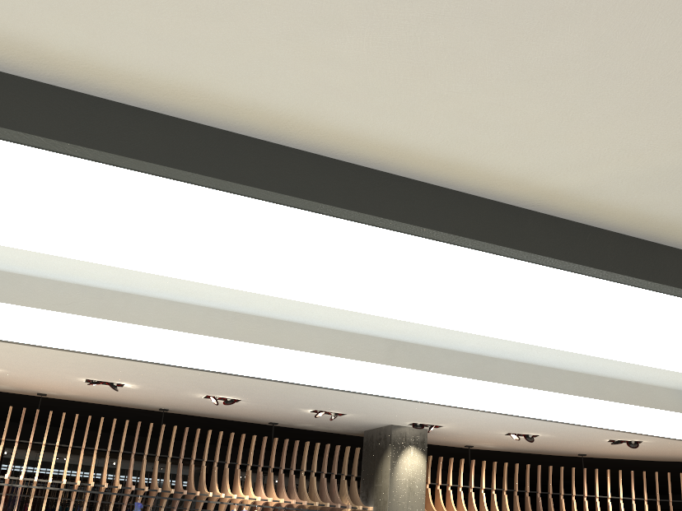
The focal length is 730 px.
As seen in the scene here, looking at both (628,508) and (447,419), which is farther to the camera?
(628,508)

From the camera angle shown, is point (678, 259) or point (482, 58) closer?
point (482, 58)

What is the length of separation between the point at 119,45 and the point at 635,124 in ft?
6.67

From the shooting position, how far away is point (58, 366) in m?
8.97

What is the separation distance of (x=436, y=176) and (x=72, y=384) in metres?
8.17

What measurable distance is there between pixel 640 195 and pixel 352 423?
8.83 metres

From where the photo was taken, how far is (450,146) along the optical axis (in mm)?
3199

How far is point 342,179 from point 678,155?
1.48 metres

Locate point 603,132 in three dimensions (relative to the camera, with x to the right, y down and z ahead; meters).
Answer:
(1.09, -0.51, 2.99)

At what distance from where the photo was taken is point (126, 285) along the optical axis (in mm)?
5558

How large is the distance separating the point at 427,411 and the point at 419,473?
190 cm

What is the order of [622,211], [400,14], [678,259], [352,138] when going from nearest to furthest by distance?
[400,14]
[352,138]
[622,211]
[678,259]

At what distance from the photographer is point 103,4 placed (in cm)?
250

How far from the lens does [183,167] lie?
3.11 metres

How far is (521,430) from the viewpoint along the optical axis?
11.1 meters

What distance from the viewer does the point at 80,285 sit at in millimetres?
5621

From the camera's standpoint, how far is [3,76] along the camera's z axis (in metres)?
2.95

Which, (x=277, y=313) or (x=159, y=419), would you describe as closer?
(x=277, y=313)

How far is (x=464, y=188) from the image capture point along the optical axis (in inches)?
141

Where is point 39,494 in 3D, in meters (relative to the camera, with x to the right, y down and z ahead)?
(-6.77, 5.37, 16.68)

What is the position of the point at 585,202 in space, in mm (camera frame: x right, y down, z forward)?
(1218, -267, 3606)

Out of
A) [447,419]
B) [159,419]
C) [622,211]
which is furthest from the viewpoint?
[159,419]

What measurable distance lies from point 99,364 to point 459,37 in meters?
7.22
